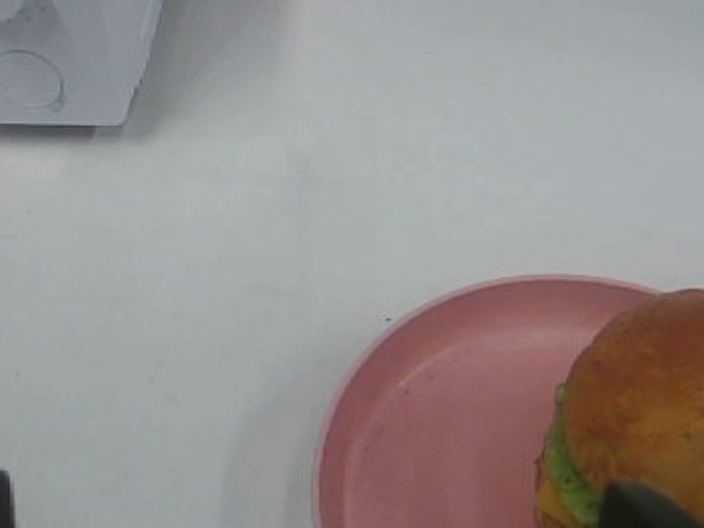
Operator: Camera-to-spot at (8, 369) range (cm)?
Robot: about 42.7 centimetres
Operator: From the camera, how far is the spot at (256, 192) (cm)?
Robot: about 50.1 centimetres
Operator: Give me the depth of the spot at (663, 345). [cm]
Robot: about 32.2 centimetres
